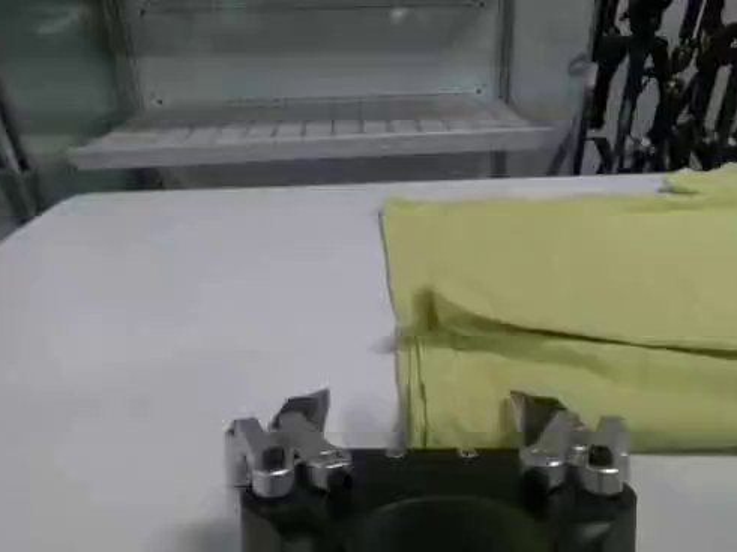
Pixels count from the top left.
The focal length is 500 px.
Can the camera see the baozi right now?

no

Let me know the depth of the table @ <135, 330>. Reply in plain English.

The range from the camera to the table @ <135, 330> is 30.2 cm.

